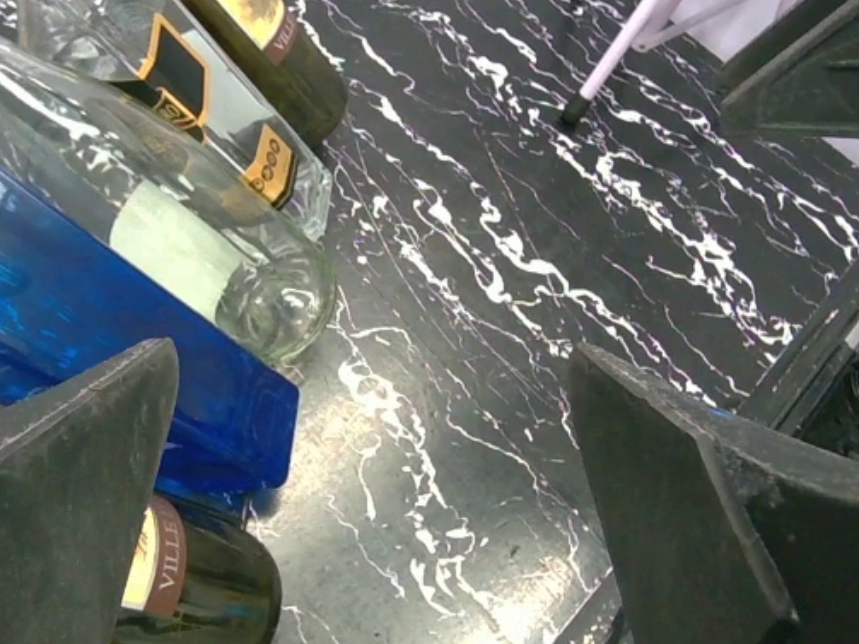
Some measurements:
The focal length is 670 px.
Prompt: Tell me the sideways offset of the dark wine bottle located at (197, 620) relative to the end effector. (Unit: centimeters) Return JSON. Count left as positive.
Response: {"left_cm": 7.2}

